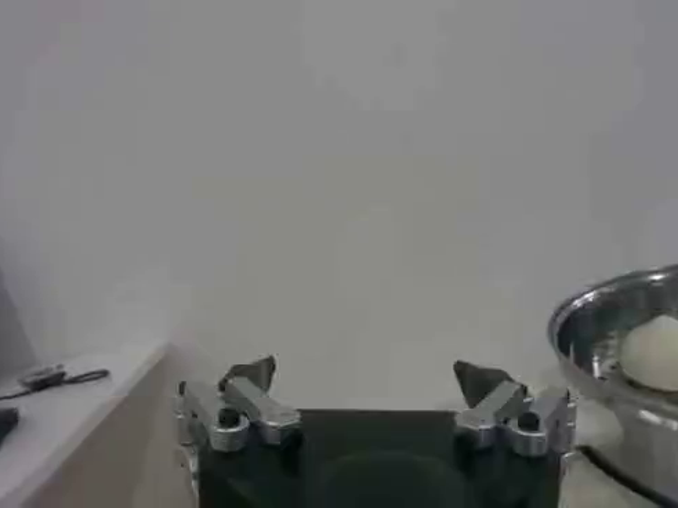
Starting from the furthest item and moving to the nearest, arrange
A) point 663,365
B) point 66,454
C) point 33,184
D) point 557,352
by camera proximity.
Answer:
point 33,184
point 66,454
point 663,365
point 557,352

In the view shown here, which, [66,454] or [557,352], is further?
[66,454]

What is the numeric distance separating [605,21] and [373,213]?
0.391 m

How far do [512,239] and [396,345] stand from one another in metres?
0.232

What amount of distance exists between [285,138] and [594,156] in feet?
1.408

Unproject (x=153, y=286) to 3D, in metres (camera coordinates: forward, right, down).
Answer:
(0.689, -0.279, 0.049)

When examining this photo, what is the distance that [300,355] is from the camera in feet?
2.311

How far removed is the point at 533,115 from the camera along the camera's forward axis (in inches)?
24.27

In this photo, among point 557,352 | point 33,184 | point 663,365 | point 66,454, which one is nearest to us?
point 557,352

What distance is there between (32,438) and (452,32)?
2.236ft

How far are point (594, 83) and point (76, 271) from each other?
78.4 centimetres

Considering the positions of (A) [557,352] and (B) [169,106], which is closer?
(A) [557,352]

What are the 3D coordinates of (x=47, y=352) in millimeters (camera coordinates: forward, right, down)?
(712, -455, 154)

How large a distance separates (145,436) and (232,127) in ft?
1.696

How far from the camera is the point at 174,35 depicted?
619mm

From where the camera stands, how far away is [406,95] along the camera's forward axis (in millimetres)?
622

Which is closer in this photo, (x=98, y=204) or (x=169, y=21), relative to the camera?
(x=169, y=21)

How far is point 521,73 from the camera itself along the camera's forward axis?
23.88 inches

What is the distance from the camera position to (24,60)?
0.632 m

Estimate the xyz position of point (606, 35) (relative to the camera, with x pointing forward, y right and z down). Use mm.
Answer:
(588, 351, -286)

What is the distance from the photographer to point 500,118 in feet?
2.036

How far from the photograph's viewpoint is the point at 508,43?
23.62 inches

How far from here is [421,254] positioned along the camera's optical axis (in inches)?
26.15
